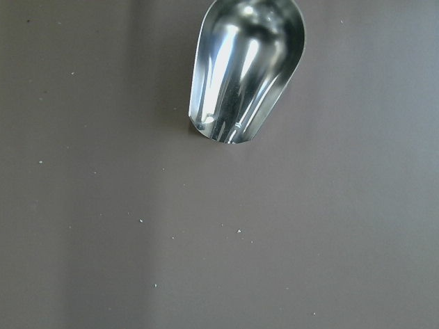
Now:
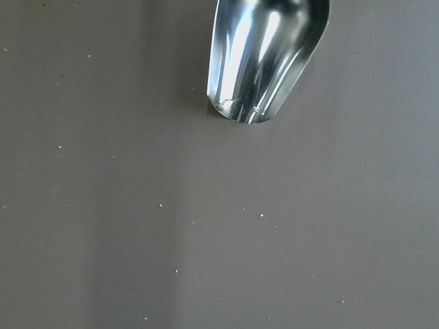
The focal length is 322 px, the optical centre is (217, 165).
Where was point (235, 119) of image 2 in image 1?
[215, 138]
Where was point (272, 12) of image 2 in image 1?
[251, 40]
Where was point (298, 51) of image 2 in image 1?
[276, 77]
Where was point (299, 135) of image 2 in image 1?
[276, 155]
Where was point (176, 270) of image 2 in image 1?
[155, 285]
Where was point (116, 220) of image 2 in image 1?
[96, 236]
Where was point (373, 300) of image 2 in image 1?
[343, 312]
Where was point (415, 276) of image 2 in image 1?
[381, 289]
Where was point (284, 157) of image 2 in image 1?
[261, 176]
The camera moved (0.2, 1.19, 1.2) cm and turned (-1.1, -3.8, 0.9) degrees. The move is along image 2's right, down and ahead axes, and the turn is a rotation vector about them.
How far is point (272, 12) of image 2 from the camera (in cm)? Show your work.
Match in image 1: (251, 40)
Lens distortion: small
With the camera's turn undone = (251, 40) rotated by (1.1, 3.8, -0.9) degrees = (271, 31)
Shift in y = 31 - 12 = 19 px
Pixels from centre = 31 - 165 = -134 px
Depth = (focal length * move down - pixels from centre * move ahead) / shift = (322 * 1.19 - (-134) * 1.2) / 19 = (383.18 - (-160.8)) / 19 = 543.98 / 19 = 28.6 cm
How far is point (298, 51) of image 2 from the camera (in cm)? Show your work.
Match in image 1: (276, 77)
Lens distortion: small
With the camera's turn undone = (276, 77) rotated by (1.1, 3.8, -0.9) degrees = (297, 68)
Shift in y = 68 - 51 = 17 px
Pixels from centre = 68 - 165 = -97 px
Depth = (focal length * move down - pixels from centre * move ahead) / shift = (322 * 1.19 - (-97) * 1.2) / 17 = (383.18 - (-116.4)) / 17 = 499.58 / 17 = 29.4 cm
